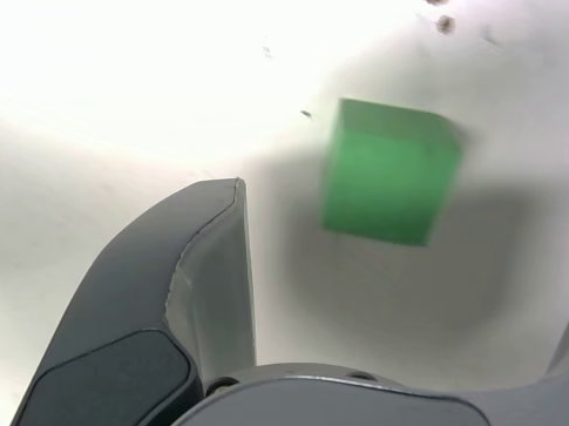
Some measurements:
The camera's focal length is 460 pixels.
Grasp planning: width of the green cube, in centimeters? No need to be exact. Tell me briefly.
Looks like 4 centimetres.

